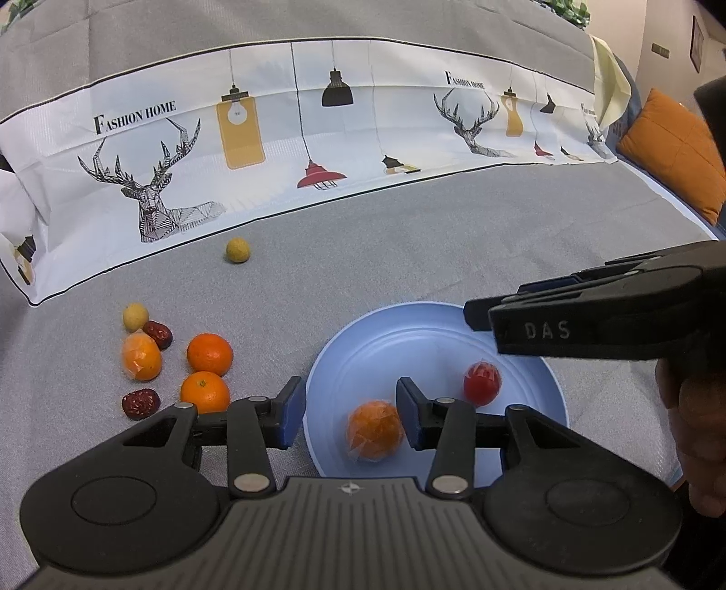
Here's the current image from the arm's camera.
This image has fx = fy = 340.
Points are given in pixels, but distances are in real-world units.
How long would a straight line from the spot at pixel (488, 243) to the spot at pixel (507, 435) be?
Roughly 0.361m in a straight line.
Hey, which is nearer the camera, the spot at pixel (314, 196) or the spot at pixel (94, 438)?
It's the spot at pixel (94, 438).
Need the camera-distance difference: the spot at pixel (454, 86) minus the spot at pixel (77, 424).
Something like 0.359m.
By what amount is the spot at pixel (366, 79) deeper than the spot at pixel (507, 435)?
0.405m behind.
